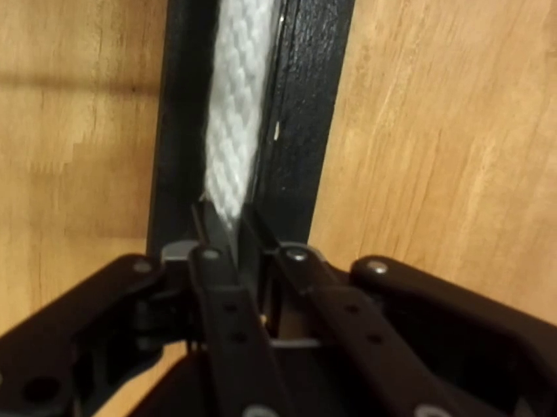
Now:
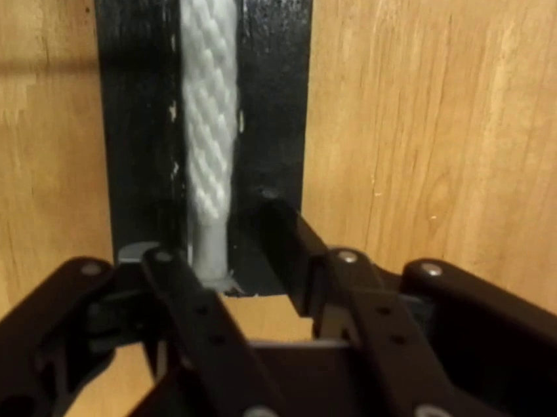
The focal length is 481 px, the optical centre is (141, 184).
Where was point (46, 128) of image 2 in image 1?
[85, 180]
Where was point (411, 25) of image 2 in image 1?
[405, 134]
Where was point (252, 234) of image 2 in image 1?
moved
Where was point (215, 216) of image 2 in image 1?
moved
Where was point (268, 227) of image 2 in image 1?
moved
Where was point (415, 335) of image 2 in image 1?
on the gripper
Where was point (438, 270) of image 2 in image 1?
on the gripper
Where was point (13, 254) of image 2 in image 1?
[40, 279]
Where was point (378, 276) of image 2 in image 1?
on the gripper
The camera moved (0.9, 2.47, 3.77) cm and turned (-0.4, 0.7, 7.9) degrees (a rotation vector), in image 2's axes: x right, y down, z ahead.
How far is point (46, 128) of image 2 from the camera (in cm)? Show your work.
Match in image 1: (85, 180)
Lens distortion: small
With the camera's turn undone = (85, 180) rotated by (0.4, -0.7, -7.9) degrees = (79, 185)
Parallax in y = 185 - 128 = 57 px
Pixels from centre = 185 - 184 = 1 px
Depth = (focal length × move down - pixels from centre × move ahead) / parallax = (481 × 2.47 - 1 × 3.77) / 57 = (1188.07 - 3.77) / 57 = 1184.3 / 57 = 20.8 cm
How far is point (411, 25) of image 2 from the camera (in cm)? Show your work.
Match in image 1: (405, 134)
Lens distortion: small
With the camera's turn undone = (405, 134) rotated by (0.4, -0.7, -7.9) degrees = (388, 96)
Parallax in y = 96 - 25 = 71 px
Pixels from centre = 96 - 184 = -88 px
Depth = (focal length × move down - pixels from centre × move ahead) / parallax = (481 × 2.47 - (-88) × 3.77) / 71 = (1188.07 - (-331.76)) / 71 = 1519.83 / 71 = 21.4 cm
